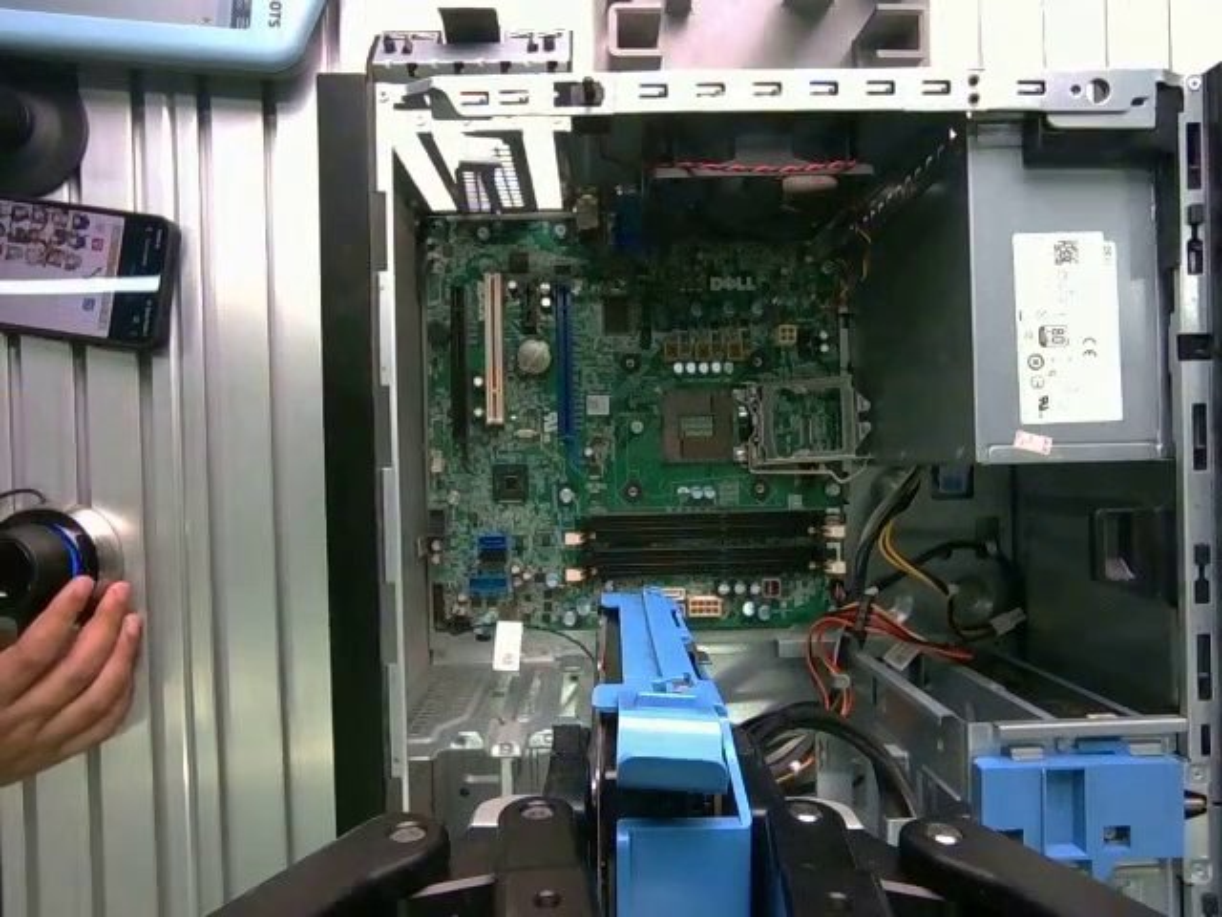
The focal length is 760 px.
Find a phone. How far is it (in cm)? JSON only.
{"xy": [86, 268], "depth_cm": 44.4}
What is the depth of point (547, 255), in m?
0.444
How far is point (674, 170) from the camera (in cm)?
30.3
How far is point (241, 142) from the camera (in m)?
0.455
